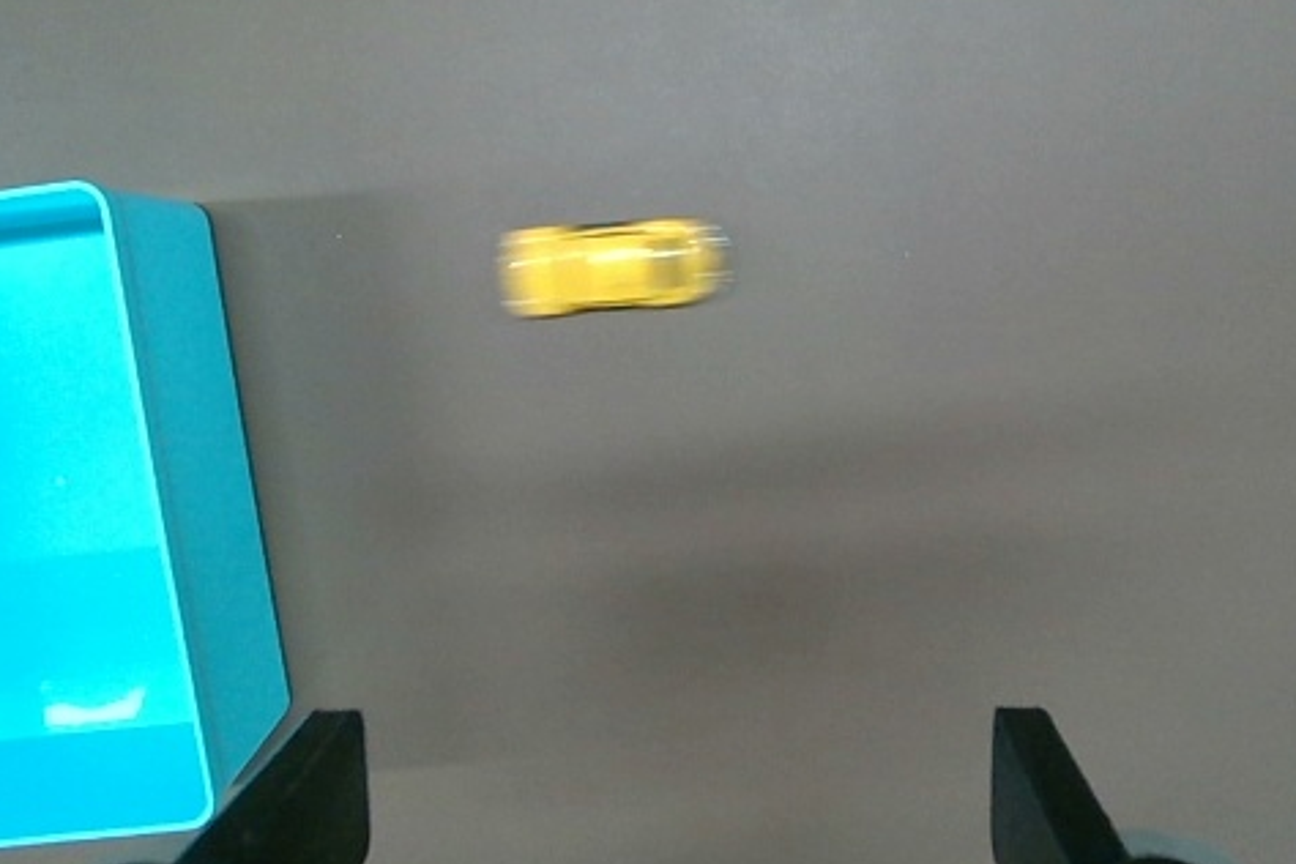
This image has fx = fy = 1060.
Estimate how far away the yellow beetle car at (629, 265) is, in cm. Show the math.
Actual span ~ 12.6 cm
Endpoints: (501, 274), (728, 259)
Span in the image = sqrt((728 - 501)**2 + (274 - 259)**2) = 227 px
Depth = focal length * actual span / span in the image = 1060 * 12.6 / 227 = 58.8 cm
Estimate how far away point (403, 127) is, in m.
0.579
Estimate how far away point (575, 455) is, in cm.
59.9
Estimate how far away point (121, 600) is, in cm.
61.5
